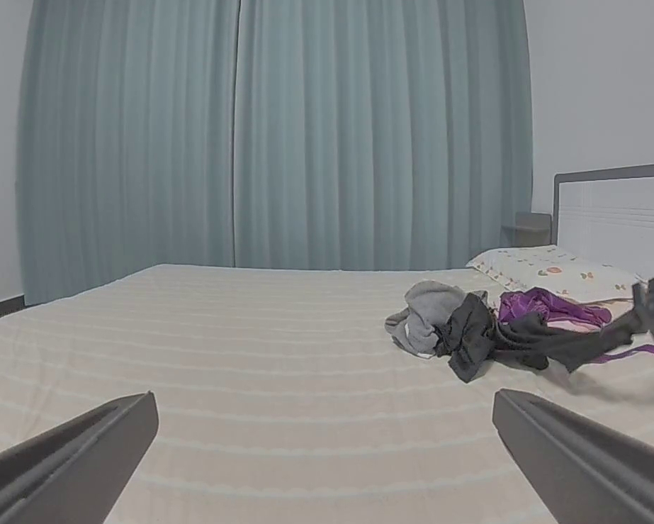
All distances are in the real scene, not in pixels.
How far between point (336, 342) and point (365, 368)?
0.145 m

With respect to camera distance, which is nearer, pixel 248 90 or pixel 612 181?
pixel 612 181

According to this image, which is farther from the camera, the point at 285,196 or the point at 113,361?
the point at 285,196

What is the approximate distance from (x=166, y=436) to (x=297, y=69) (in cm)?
189.0

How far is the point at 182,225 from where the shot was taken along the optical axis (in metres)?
2.033

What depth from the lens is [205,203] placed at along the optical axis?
1998mm

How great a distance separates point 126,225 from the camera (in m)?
2.058

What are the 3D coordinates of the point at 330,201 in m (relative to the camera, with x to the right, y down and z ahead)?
(0.019, -0.324, 1.962)

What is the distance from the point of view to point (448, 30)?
176.3 centimetres

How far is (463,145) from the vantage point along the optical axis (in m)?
1.880

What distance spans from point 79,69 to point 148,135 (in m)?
0.743

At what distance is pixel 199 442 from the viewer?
467 millimetres

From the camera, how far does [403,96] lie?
1.840 meters

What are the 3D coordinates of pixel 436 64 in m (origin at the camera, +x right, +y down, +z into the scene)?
(0.612, -1.076, 1.801)

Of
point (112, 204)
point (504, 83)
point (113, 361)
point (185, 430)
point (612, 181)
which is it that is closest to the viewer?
point (185, 430)

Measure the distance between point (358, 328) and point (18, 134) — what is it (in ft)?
8.677

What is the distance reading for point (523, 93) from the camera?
1804 millimetres

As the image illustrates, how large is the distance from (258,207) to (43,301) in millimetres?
1732

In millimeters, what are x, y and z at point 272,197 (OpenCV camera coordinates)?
(-300, -351, 1974)

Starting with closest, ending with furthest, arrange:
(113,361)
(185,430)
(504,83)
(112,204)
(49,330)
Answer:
(185,430), (113,361), (49,330), (504,83), (112,204)

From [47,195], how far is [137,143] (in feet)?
2.602

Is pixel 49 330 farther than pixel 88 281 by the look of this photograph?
No

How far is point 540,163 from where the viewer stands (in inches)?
69.68
